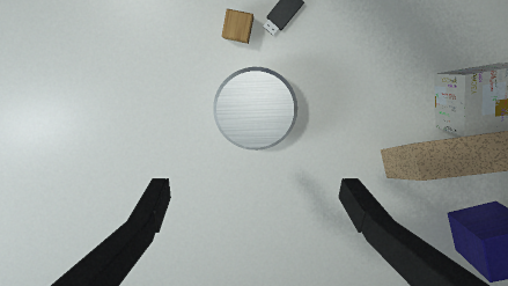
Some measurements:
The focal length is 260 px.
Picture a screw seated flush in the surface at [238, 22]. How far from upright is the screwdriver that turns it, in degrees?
0
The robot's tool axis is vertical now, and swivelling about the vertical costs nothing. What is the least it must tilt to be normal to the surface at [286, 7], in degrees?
0
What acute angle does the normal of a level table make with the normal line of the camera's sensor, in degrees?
17
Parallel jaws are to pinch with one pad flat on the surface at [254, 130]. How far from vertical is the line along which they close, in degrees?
0
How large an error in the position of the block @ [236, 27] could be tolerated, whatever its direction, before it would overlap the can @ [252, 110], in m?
0.024
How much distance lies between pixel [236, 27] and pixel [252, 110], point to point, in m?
0.082
